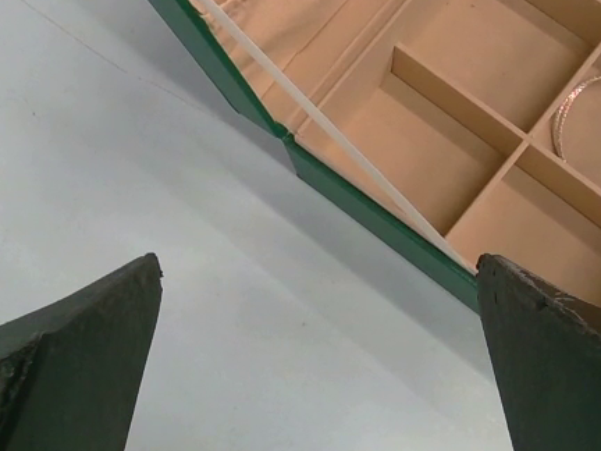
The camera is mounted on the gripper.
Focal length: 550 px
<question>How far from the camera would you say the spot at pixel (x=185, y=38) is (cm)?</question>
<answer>Around 18.7cm.</answer>
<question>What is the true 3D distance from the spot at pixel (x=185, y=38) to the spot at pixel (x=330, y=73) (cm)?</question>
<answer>Around 7.0cm.</answer>
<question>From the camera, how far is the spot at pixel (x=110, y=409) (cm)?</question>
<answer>Around 11.9cm.</answer>
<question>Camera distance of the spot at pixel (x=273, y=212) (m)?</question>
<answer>Around 0.289m.</answer>
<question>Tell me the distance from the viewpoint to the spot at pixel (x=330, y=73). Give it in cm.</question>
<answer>Around 23.3cm.</answer>
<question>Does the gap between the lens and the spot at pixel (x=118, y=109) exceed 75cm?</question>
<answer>No.</answer>
